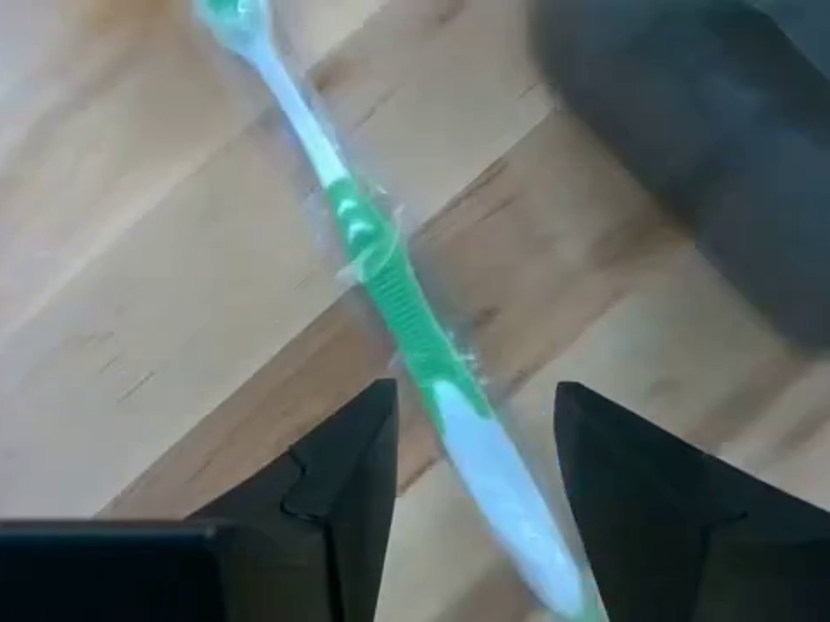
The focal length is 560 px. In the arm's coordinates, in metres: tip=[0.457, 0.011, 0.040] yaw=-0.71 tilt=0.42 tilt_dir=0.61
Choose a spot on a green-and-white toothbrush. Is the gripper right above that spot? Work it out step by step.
Green-and-white toothbrush: at (405, 329)
Spot straight below the gripper: (455, 402)
Offset right in the image ≈ -0.011 m
Offset up in the image ≈ 0.018 m
Image right, in the arm's axes = (cos(yaw), sin(yaw)) = (cos(-0.71), sin(-0.71)) = (0.758, -0.652)
Image up, in the arm's axes = (-sin(yaw), cos(yaw)) = (0.652, 0.758)
Move = offset right × image right + offset up × image up = -0.011 × (0.758, -0.652) + 0.018 × (0.652, 0.758) = (0.003, 0.021) m
Goal = tip + move = (0.457, 0.011) + (0.003, 0.021) = (0.460, 0.032) m
Length of the move = √(0.003² + 0.021²) = 0.021 m
Lined up (within 0.02 m)? 0.021 ≥ 0.02, so no
